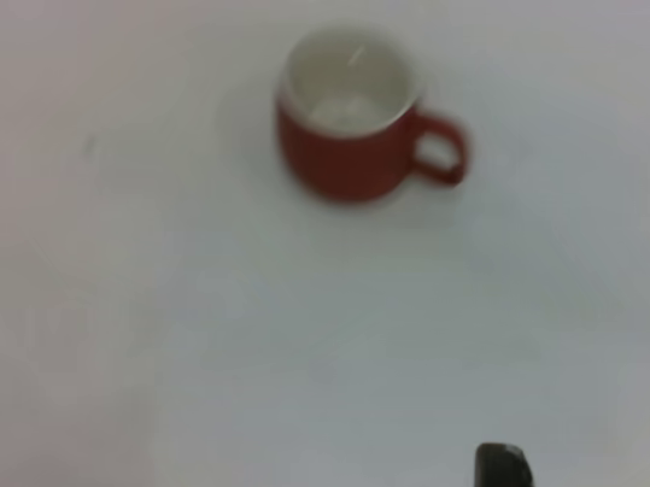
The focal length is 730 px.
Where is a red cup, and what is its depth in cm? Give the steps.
Pixel: (341, 145)
Endpoints: (352, 28), (382, 195)
Size in the image = √((382 − 352)² + (195 − 28)²) = 170 px
Physical size ≈ 10.4 cm
Distance from the camera = focal length × physical size / size in the image = 730 × 10.4 / 170 = 44.7 cm
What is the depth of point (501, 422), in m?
0.448
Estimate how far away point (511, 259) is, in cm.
48.6
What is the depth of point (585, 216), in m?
0.502
